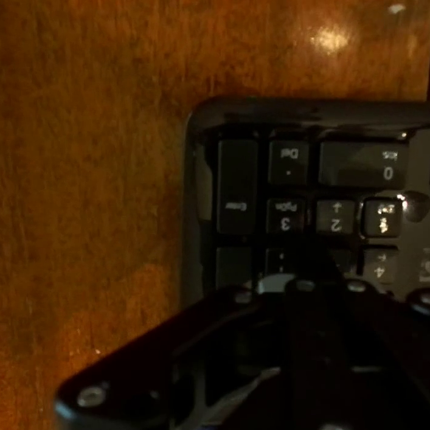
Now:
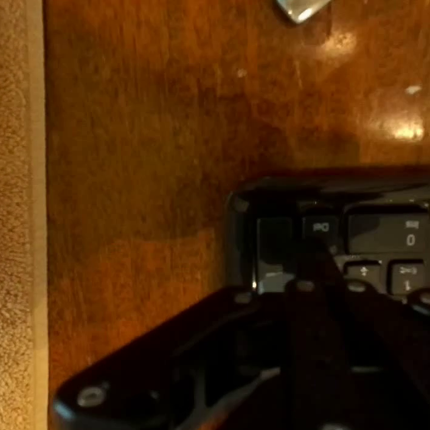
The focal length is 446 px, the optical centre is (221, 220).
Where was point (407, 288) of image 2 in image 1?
[383, 230]
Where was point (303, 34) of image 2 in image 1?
out of view
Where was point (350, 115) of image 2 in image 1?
[326, 34]
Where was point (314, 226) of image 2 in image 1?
[282, 152]
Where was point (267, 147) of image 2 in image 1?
[235, 66]
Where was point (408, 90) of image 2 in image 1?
[391, 8]
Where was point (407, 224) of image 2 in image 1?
[384, 155]
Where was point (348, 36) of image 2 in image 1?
out of view
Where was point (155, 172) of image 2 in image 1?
[109, 88]
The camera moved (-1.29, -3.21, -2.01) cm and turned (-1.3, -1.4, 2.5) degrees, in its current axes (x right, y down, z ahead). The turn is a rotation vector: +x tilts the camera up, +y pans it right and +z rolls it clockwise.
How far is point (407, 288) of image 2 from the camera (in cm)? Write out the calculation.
In image 1: (383, 230)
Lens distortion: small
With the camera's turn undone = (383, 230) rotated by (1.3, 1.4, -2.5) degrees = (395, 213)
Shift in y = 213 - 288 = -75 px
Pixels from centre = 213 - 220 = -7 px
Depth = (focal length × move down - pixels from centre × move ahead) / shift = (446 × (-3.21) - (-7) × (-2.01)) / (-75) = (-1431.66 - 14.07) / (-75) = -1445.73 / (-75) = 19.3 cm
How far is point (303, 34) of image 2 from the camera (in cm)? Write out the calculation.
In image 1: out of view, so can't triangulate
Depth ≈ 17.8 cm
